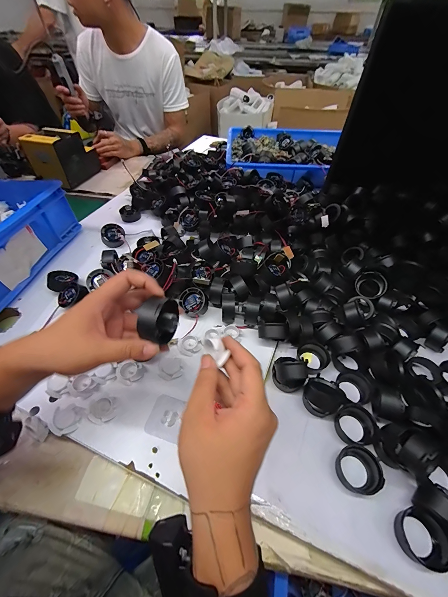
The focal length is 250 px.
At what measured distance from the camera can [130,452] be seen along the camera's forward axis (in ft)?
1.134

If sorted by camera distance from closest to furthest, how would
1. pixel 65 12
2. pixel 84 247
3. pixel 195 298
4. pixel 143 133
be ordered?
pixel 195 298 → pixel 84 247 → pixel 143 133 → pixel 65 12

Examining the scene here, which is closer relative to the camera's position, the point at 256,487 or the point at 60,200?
the point at 256,487

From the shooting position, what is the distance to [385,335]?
0.435 m

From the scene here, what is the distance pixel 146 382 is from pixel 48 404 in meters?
0.145

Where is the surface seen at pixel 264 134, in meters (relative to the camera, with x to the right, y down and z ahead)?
(0.160, -0.645, 1.000)

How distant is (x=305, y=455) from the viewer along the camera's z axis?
0.357 meters

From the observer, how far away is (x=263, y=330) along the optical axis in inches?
16.94

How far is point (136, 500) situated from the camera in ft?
1.108

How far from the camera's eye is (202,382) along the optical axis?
0.250m

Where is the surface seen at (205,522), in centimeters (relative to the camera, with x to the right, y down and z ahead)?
(-1.5, 17.6, 20.0)

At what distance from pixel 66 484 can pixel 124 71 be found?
1.334 metres

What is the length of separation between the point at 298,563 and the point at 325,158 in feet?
3.025

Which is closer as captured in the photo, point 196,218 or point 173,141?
point 196,218

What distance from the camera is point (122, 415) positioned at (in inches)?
14.77

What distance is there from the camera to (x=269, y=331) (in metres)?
0.425

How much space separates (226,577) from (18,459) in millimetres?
342

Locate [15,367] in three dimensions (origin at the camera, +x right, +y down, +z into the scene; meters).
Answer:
(-0.207, 0.069, 0.252)

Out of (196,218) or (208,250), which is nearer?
(208,250)

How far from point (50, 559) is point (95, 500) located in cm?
17.8

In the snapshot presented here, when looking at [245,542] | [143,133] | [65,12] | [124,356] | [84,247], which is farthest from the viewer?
[65,12]

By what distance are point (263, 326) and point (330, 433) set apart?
185mm

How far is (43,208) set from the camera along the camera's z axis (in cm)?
54.5
